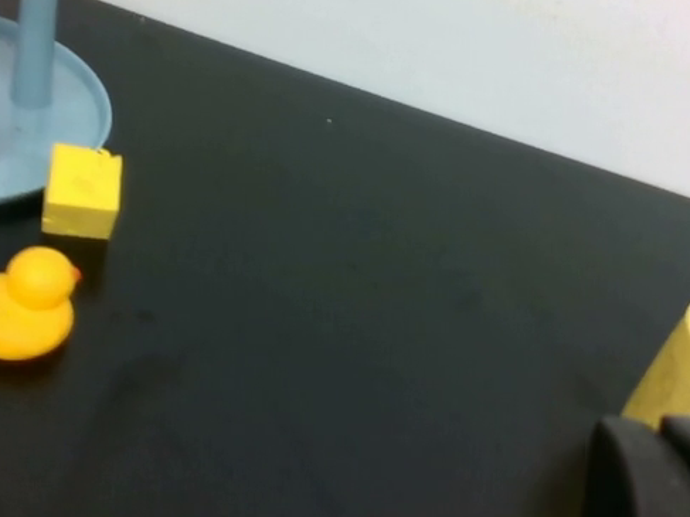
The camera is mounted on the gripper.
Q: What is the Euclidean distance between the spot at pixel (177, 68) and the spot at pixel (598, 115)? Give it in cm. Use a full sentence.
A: In the real scene, the spot at pixel (177, 68) and the spot at pixel (598, 115) are separated by 25.7 cm, point to point.
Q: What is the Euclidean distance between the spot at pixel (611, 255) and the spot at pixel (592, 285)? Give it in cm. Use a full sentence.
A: In the real scene, the spot at pixel (611, 255) and the spot at pixel (592, 285) are separated by 3.6 cm, point to point.
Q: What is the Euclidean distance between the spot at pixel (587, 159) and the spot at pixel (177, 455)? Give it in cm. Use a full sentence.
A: In the real scene, the spot at pixel (587, 159) and the spot at pixel (177, 455) are separated by 35.2 cm, point to point.
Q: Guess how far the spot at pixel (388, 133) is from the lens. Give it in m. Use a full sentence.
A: Seen from the camera, the spot at pixel (388, 133) lies at a depth of 0.504 m.
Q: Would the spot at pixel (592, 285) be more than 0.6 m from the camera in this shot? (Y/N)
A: N.
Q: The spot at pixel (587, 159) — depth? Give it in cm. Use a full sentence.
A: The z-distance from the camera to the spot at pixel (587, 159) is 55.4 cm.
